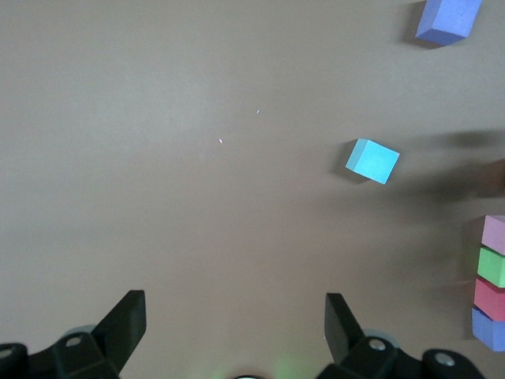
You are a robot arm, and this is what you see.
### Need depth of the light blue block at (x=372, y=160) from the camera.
52.6 cm.

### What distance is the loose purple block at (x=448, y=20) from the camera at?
47.6 cm.

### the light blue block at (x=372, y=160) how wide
8.0 cm.

